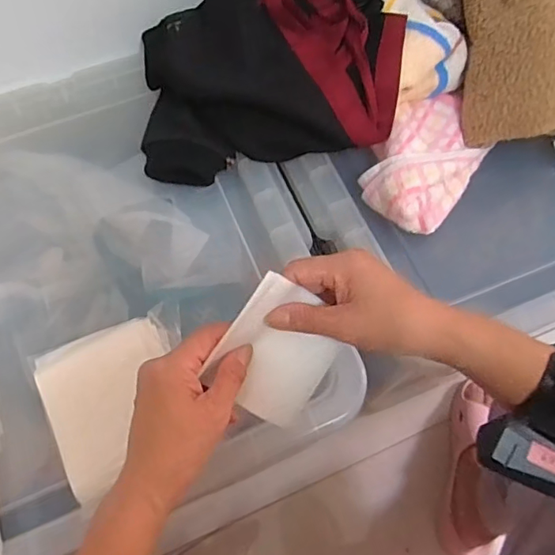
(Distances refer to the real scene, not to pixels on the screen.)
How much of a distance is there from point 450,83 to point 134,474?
486 mm

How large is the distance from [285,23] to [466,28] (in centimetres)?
20.0

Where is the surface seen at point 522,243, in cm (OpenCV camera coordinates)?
(31.6, -4.4, 65.9)

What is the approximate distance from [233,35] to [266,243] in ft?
0.695

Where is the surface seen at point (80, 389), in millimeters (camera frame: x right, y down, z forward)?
(-165, 93, 441)

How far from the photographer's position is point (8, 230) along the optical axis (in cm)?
58.1

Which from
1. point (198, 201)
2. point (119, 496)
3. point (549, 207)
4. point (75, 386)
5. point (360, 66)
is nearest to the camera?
point (119, 496)

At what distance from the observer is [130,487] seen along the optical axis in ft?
1.058

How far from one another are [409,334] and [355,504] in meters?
0.555

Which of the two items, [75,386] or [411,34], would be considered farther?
[411,34]

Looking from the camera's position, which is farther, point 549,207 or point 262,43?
point 549,207

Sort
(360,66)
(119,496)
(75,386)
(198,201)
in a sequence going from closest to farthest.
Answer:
(119,496) < (75,386) < (360,66) < (198,201)

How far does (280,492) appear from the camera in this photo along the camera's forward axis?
2.689 feet

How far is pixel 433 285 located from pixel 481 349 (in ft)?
1.425

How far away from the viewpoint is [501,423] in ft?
1.078

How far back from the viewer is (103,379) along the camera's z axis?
0.442m

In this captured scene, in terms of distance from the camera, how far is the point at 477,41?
0.512 m

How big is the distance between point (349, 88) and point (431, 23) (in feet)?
0.376

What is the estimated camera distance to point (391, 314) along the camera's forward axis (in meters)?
0.344

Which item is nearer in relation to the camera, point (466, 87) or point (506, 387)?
point (506, 387)

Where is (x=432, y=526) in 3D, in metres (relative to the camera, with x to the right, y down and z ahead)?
(0.222, 0.356, 0.756)

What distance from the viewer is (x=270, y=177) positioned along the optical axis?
0.544 meters

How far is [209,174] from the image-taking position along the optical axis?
1.702ft
